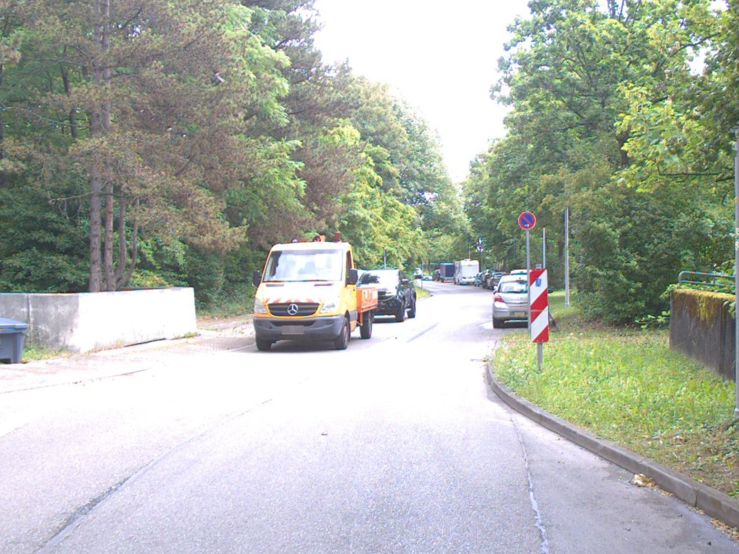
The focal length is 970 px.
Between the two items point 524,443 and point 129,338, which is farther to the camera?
point 129,338

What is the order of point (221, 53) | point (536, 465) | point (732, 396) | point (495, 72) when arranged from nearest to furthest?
point (536, 465) → point (732, 396) → point (221, 53) → point (495, 72)

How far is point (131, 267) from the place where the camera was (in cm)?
3011

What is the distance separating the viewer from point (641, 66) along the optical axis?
25.5 m

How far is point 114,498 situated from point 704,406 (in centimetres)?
595

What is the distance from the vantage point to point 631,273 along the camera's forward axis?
2310 cm

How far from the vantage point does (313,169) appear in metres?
40.3

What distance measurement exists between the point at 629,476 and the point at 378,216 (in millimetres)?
46589

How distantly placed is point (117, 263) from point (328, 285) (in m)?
9.88

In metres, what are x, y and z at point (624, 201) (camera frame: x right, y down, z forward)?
(6.15, -1.74, 22.98)

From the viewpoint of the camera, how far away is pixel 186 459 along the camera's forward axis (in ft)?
27.4

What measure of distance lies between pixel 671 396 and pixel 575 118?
19.2 metres

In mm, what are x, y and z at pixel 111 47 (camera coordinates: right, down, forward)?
(-6593, -5613, 25640)

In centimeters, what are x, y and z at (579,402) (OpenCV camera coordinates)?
(237, 135, 1079)

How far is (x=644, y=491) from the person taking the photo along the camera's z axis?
682cm

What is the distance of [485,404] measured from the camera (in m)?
12.0

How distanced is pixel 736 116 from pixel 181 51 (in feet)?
62.4

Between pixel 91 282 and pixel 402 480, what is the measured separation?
2228cm

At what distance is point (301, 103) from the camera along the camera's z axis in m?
37.5

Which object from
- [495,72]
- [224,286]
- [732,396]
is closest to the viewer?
[732,396]

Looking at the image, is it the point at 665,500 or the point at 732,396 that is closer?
the point at 665,500

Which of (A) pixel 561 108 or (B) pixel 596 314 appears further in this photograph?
(A) pixel 561 108

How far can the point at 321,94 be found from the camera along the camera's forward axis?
40.1 metres
